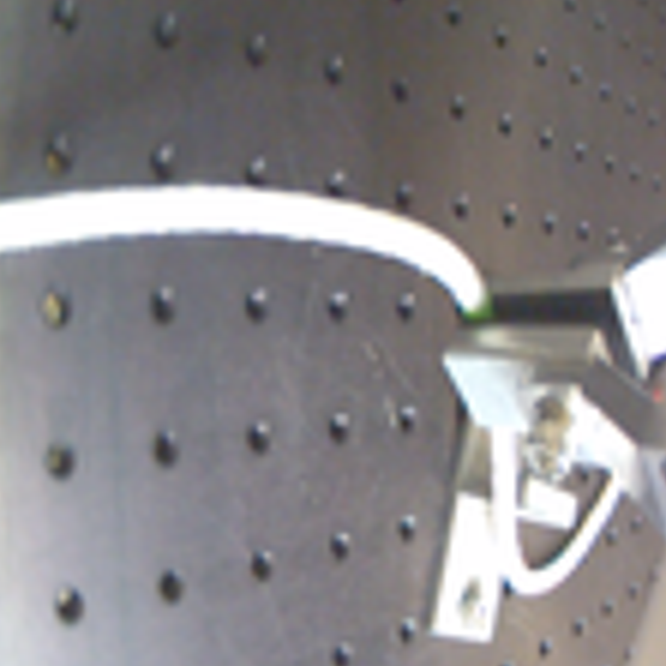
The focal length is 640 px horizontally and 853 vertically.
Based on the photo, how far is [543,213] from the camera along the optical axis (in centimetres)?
22.3

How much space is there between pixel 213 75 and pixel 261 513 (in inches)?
3.18

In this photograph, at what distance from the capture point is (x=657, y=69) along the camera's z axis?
28.8cm

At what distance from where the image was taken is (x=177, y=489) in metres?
0.141

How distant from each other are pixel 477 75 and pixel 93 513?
0.155m

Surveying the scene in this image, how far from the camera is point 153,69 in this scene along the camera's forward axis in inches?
5.45

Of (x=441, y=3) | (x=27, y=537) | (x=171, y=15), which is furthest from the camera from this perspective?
(x=441, y=3)

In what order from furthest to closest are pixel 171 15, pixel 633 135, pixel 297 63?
pixel 633 135
pixel 297 63
pixel 171 15

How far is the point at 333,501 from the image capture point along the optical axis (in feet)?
0.546

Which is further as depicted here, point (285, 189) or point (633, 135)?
point (633, 135)

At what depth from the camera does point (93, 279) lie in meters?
0.131

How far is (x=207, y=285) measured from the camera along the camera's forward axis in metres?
0.146

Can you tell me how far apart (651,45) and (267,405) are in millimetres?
251

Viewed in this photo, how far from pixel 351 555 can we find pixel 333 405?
3.2 cm

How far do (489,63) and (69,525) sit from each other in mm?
168

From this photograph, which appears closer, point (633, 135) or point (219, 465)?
point (219, 465)

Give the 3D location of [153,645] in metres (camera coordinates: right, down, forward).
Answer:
(-0.041, 0.054, 0.136)

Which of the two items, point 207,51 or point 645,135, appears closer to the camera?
point 207,51

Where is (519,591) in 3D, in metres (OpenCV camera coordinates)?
(0.066, 0.069, 0.213)

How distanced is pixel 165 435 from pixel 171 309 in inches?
0.85

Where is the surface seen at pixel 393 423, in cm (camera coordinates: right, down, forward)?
(1.7, 1.9, 17.9)

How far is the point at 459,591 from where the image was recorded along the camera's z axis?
0.190m

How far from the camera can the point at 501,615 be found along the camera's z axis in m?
0.208
